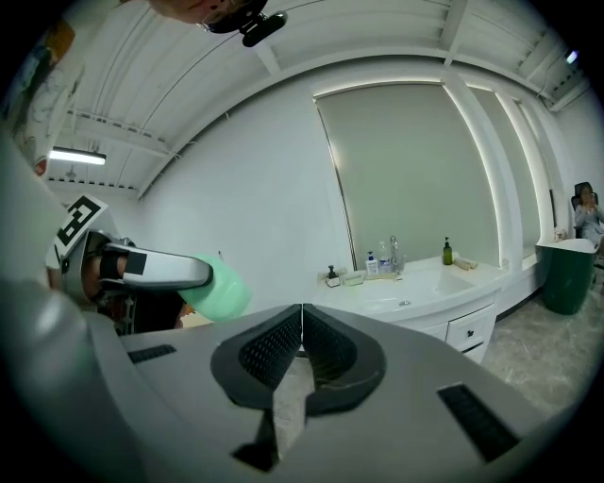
Input: The surface at 287,114 is how far from the camera (mm)?
Output: 1065 mm
Input: Seen from the camera, which is farther off, the surface at 196,141 or the surface at 341,338?
Output: the surface at 196,141
Input: How far away from the viewer does the surface at 412,178 sit (mm)?
Output: 933 mm
Input: Depth of the surface at 263,217 from the viewer (mm)?
Output: 1159 mm
Input: Which is closer to where the photo was taken from, the surface at 411,131 or the surface at 354,318?
Output: the surface at 354,318
